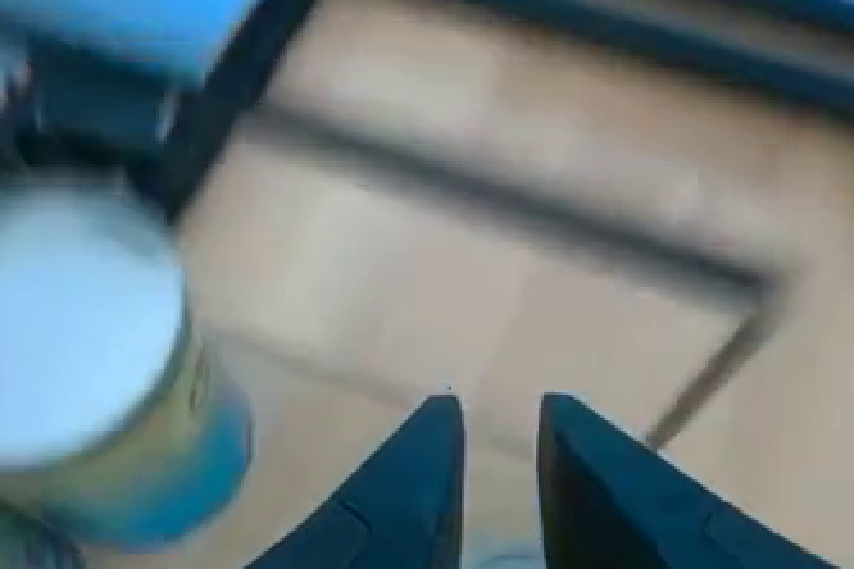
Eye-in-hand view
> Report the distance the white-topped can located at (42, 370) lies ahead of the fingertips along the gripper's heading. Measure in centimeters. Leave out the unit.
6
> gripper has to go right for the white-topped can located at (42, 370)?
No.
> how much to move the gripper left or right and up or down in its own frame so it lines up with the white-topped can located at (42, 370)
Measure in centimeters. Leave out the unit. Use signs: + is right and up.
-9, -2
